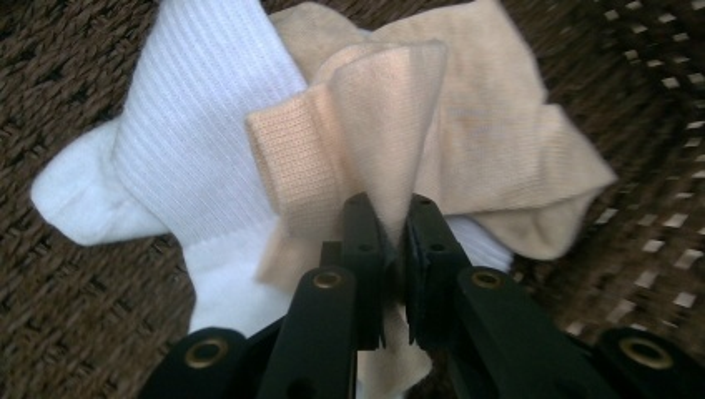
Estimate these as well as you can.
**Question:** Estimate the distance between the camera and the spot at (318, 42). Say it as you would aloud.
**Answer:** eleven centimetres

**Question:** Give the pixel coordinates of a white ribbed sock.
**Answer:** (200, 125)

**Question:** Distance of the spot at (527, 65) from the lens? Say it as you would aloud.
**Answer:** fourteen centimetres

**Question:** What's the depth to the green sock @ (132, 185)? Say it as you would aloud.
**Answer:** no green sock in this image

